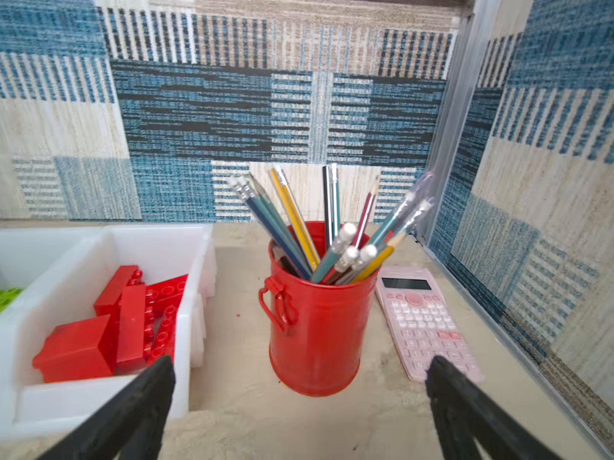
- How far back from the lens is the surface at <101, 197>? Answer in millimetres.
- 478 millimetres
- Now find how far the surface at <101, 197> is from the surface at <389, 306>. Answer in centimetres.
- 53.2 centimetres
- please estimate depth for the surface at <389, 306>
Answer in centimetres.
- 31.0 centimetres
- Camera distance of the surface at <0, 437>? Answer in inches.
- 6.2 inches
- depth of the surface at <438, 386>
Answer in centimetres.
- 8.9 centimetres
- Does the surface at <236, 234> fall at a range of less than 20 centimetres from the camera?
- No
